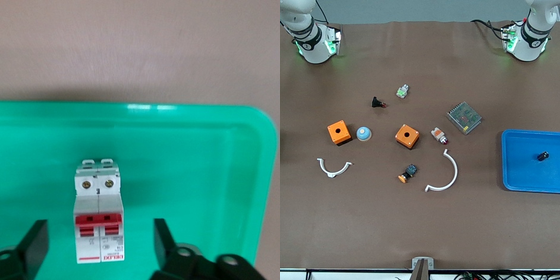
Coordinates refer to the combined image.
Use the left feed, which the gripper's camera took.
Please find the distance between the breaker at 98,218 and the gripper's fingertips. Give it in meters.
0.007 metres.

